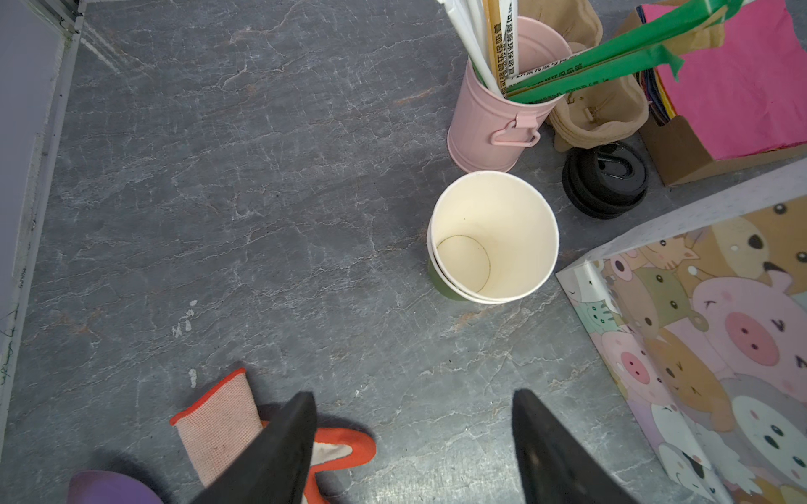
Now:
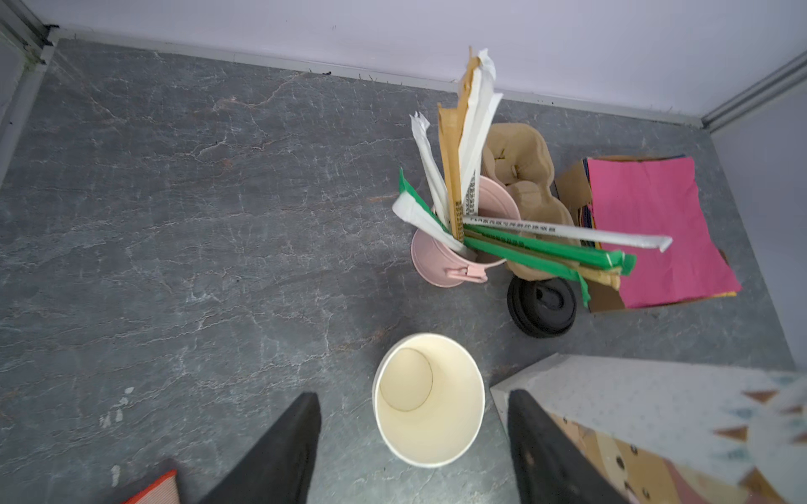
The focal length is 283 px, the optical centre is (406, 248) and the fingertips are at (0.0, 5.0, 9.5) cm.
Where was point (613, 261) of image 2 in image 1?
[713, 4]
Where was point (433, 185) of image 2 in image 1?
[464, 21]
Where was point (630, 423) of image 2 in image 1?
[762, 201]
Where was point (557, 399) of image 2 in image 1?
[645, 236]
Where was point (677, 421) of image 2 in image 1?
out of view
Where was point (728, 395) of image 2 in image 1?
out of view
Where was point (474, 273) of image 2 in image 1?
[525, 123]
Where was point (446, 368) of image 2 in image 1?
[505, 236]
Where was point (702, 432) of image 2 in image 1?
out of view
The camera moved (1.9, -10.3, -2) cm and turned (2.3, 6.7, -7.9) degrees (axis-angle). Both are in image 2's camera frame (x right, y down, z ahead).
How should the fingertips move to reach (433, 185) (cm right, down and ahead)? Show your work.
In image 1: (464, 21)
Lens distortion: small
Corrected for the turn = (464, 21) rotated by (-2.3, -6.7, 7.9) degrees = (457, 51)
Shift in y = 51 - 185 = -134 px
Pixels from centre = 51 - 248 = -197 px
Depth = (focal length * move down - pixels from centre * move ahead) / shift = (283 * (-10.3) - (-197) * (-2)) / (-134) = (-2914.9 - 394) / (-134) = -3308.9 / (-134) = 24.7 cm
Right of the camera ~ 2.3 cm
Down from the camera ~ -5.2 cm
Offset = (right, down, depth) - fingertips = (2.3, -5.2, 24.7) - (0.0, 5.0, 9.5) = (2.3, -10.2, 15.2) cm
Between the fingers? no
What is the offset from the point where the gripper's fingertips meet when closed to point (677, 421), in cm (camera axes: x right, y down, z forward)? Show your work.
In image 1: out of view, so can't triangulate
Depth by eye ~ 17.4 cm
Right of the camera ~ 16.7 cm
Down from the camera ~ 10.0 cm
Offset = (right, down, depth) - fingertips = (16.7, 10.0, 17.4) - (0.0, 5.0, 9.5) = (16.7, 5.0, 7.9) cm
Between the fingers? no
